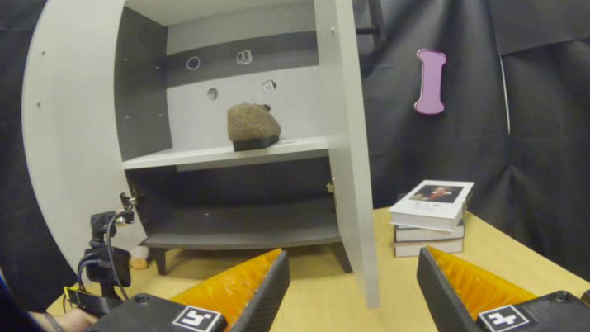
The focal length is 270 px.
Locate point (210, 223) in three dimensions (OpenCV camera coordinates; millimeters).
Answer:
(-220, 163, 631)

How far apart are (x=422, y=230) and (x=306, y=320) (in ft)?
1.282

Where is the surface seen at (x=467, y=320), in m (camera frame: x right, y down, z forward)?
(0.055, 0.064, 0.062)

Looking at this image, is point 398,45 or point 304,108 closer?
point 304,108

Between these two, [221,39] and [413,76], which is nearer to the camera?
[221,39]

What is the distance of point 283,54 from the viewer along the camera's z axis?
0.688 meters

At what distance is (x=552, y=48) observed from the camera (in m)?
0.463

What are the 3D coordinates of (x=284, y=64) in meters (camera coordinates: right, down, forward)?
(-0.041, -0.322, 0.695)

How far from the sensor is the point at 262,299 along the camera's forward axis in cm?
10.2

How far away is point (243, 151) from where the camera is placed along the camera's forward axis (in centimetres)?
45.7

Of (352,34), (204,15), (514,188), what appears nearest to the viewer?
(352,34)

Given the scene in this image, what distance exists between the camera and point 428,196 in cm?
68.4

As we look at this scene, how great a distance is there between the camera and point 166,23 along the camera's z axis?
64.4cm

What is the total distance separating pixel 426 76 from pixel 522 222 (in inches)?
32.00

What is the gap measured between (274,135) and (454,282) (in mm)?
442

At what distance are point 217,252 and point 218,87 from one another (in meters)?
0.539

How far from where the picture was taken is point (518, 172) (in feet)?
2.569

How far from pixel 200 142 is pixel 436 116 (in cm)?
84.7

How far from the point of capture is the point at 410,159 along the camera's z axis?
941 mm

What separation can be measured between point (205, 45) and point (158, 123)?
29.5 centimetres

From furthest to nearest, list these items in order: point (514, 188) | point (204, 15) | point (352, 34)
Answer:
point (514, 188) → point (204, 15) → point (352, 34)

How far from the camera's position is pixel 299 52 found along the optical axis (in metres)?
0.682

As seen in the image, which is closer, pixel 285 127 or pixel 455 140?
pixel 285 127
